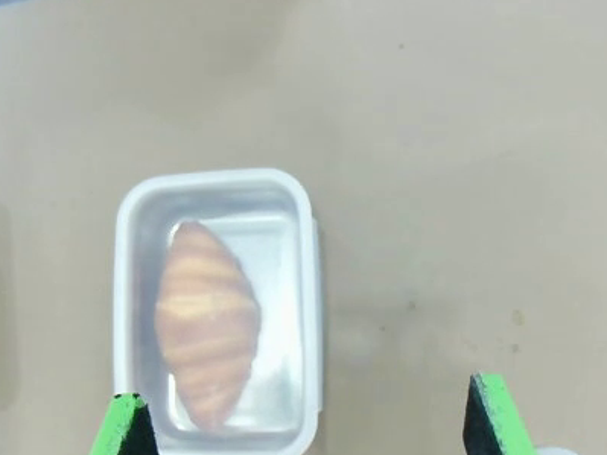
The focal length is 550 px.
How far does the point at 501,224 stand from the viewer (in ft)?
1.284

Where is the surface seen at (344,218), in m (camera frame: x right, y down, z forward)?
(0.030, -0.007, 0.405)

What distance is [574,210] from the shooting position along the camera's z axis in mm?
387

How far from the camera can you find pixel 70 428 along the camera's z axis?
1.296 feet

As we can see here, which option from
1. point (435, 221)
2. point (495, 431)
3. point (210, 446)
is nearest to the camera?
point (495, 431)

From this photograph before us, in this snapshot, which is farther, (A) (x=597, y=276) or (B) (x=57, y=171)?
(B) (x=57, y=171)

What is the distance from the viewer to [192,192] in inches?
14.55

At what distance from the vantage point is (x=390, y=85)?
0.423 meters

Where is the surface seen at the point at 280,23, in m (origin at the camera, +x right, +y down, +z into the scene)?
(-0.019, -0.171, 0.445)

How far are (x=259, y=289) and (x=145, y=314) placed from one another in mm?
83

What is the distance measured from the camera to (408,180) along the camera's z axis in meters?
0.406

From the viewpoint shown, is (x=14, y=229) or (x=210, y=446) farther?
(x=14, y=229)

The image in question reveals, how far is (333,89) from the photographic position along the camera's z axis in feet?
1.402

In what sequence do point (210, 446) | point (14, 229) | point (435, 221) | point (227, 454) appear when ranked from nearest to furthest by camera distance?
point (227, 454), point (210, 446), point (435, 221), point (14, 229)

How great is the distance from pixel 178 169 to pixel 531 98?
28.4 centimetres

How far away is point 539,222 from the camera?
0.388 metres

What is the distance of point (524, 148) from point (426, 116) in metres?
0.079

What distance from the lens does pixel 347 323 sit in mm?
389

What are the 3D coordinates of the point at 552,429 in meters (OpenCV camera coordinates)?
(0.181, 0.143, 0.356)

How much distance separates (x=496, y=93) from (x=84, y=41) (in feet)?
1.186

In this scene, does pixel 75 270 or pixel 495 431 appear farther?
pixel 75 270

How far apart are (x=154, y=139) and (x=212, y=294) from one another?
0.495ft

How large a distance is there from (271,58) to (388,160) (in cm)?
12.8
